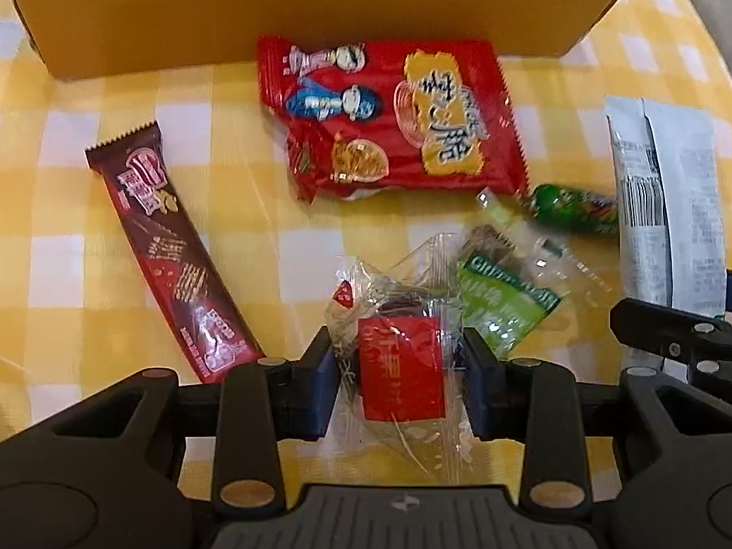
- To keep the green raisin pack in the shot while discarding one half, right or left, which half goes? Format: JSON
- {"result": "left"}
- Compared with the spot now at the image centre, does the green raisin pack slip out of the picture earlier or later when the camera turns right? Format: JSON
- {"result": "later"}
